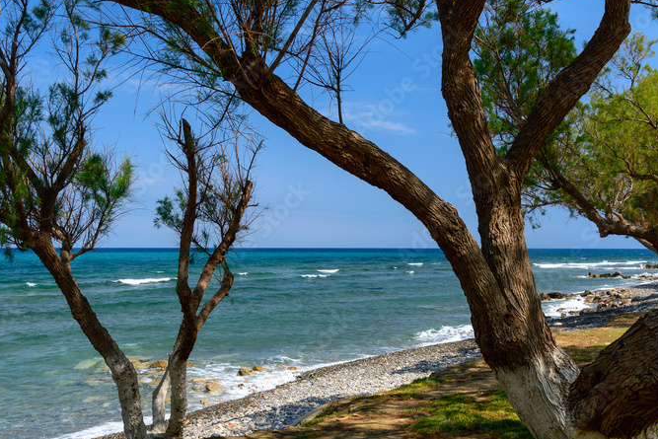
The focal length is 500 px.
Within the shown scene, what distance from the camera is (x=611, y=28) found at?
3.76m

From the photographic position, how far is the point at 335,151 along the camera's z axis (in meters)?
3.37

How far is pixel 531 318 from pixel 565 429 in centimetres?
72

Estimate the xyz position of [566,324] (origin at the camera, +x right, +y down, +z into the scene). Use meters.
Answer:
(8.62, 3.80, 17.73)

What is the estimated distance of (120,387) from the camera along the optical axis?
5848mm

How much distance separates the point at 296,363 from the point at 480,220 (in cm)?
1184

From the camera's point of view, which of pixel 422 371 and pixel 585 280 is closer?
pixel 422 371

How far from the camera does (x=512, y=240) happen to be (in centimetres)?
352

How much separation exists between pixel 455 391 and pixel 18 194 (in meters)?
6.54

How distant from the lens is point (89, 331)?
230 inches

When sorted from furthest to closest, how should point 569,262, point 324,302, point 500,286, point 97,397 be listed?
point 569,262 → point 324,302 → point 97,397 → point 500,286

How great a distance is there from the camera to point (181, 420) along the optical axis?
6219mm

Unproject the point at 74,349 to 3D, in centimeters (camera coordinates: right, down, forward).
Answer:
(-817, 421, 1623)

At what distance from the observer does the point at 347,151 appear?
338 centimetres

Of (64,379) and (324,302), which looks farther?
(324,302)

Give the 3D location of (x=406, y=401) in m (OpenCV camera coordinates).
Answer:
(1.21, 2.81, 7.61)

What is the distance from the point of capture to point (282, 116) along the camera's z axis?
132 inches

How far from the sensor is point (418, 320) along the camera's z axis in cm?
2191

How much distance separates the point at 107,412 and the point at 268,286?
84.0 feet

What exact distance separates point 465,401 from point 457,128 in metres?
4.65

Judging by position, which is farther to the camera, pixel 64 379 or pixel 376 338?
pixel 376 338

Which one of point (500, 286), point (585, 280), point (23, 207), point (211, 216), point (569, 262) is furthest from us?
point (569, 262)

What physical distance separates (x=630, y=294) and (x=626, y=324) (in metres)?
16.1
